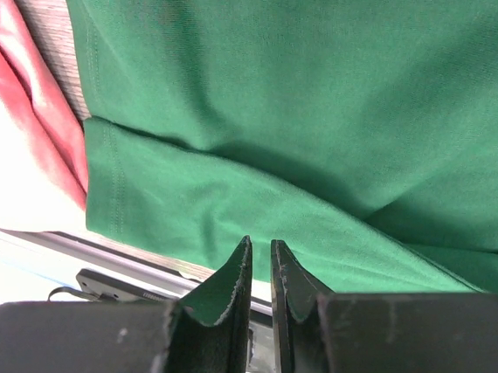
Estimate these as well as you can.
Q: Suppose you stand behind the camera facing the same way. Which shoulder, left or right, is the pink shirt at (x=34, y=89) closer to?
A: Left.
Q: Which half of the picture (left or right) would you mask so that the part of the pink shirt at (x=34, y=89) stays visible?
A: Right.
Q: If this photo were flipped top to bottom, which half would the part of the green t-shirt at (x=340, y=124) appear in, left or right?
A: Right.
